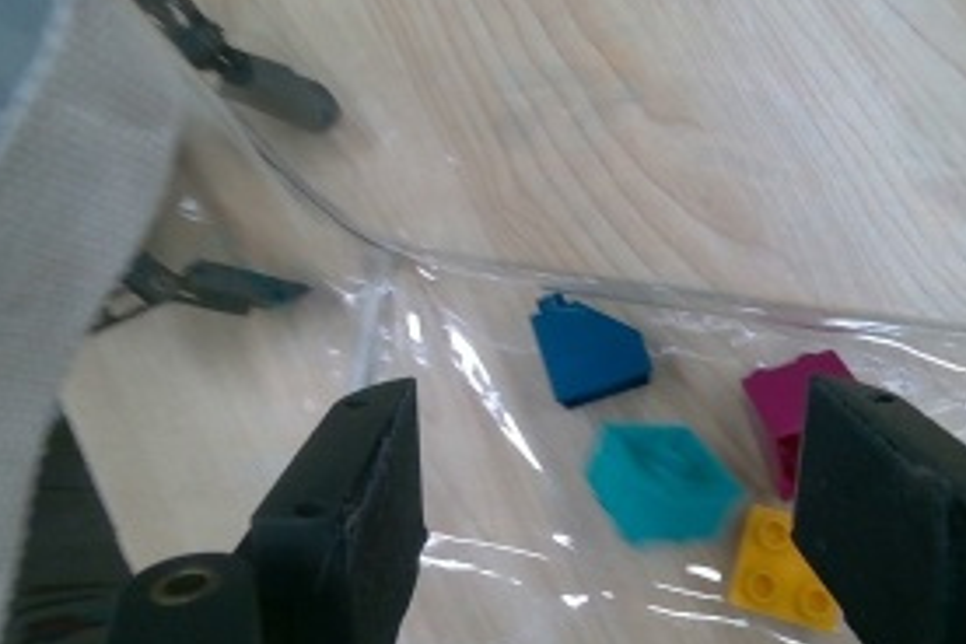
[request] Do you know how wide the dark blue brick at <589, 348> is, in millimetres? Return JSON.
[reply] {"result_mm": 28}
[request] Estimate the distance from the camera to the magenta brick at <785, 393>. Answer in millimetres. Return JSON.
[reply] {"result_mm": 236}
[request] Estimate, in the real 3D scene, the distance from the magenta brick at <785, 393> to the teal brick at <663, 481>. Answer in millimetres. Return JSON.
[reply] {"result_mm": 47}
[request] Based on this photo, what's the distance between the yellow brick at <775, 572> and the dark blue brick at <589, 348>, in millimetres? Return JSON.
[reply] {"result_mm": 87}
